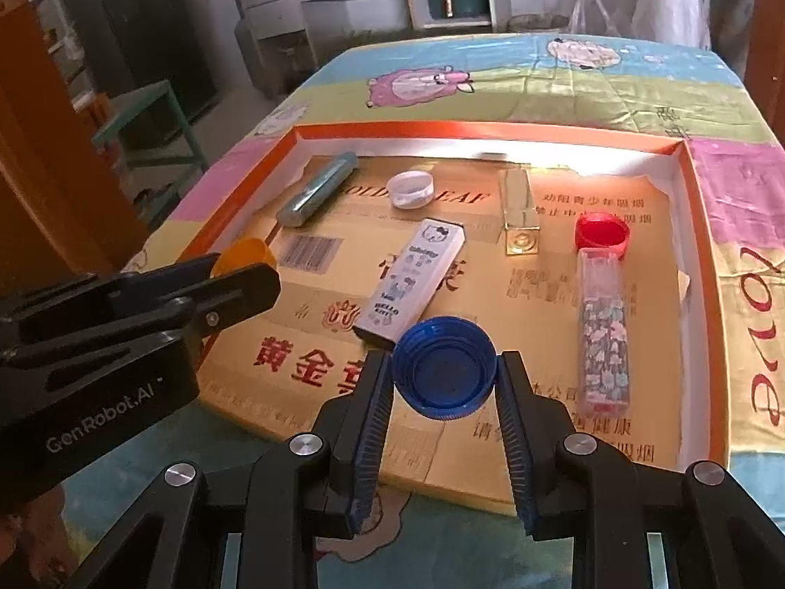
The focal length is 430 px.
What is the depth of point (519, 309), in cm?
20.7
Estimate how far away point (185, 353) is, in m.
0.092
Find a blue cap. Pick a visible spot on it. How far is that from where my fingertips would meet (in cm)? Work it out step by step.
Where the fingertips would meet: at (451, 370), depth ≈ 12.9 cm
Blue cap: at (445, 360), depth ≈ 12.1 cm
Ahead = object depth - fingertip depth = 12.1 - 12.9 = -0.8 cm
Right of the fingertips ≈ -0.2 cm
Down from the fingertips ≈ -0.5 cm
Distance = √(ahead² + right² + down²) = √((-0.8)² + (-0.2)² + (-0.5)²) = 1.0 cm
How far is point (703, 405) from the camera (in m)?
0.146
